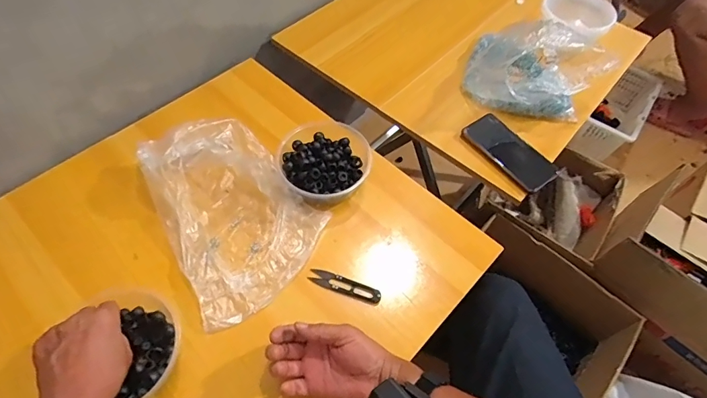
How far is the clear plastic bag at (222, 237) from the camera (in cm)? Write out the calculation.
Edge pixels: (186, 122), (262, 309)
True span ≈ 29.4 cm
Apparent span = √((262 - 186)² + (309 - 122)²) = 202 px
Focal length ≈ 410 px
Depth = focal length · true span / apparent span = 410 · 29.4 / 202 = 59.7 cm
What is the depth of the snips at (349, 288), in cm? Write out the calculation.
Edge pixels: (310, 271), (381, 296)
True span ≈ 10.4 cm
Apparent span = √((381 - 310)² + (296 - 271)²) = 75 px
Depth = focal length · true span / apparent span = 410 · 10.4 / 75 = 56.9 cm
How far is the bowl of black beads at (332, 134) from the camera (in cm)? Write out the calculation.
Edge pixels: (274, 157), (372, 157)
True span ≈ 15.5 cm
Apparent span = 372 - 274 = 98 px
Depth = focal length · true span / apparent span = 410 · 15.5 / 98 = 64.8 cm
